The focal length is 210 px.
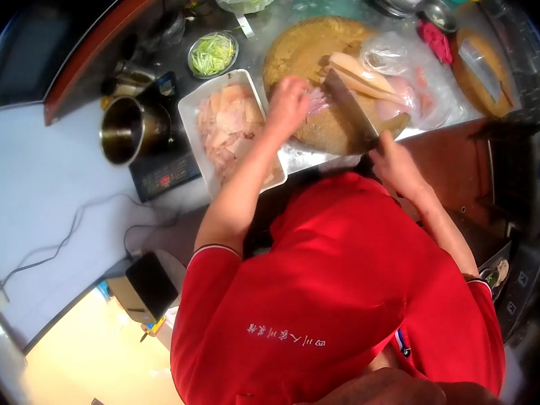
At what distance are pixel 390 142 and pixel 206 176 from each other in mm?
465

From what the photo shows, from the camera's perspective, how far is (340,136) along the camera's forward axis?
458 millimetres

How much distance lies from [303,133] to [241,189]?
8.18 inches

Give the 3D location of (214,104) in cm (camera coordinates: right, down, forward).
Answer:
(-15.8, -28.0, 53.3)

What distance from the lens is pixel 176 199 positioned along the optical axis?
69.0 cm

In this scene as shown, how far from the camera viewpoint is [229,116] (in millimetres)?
526

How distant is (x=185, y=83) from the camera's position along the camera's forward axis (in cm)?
56.0

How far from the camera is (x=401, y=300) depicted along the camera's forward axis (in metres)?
0.161

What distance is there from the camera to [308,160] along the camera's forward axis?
1.912 ft

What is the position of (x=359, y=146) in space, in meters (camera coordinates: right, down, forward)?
(0.213, -0.135, 0.455)

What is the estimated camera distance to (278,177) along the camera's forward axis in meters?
0.579

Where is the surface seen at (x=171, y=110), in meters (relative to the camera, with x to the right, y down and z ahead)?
(-0.302, -0.285, 0.548)

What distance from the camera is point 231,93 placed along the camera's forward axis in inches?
20.70

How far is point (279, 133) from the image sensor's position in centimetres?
39.8

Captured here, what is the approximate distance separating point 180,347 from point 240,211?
25.8 centimetres
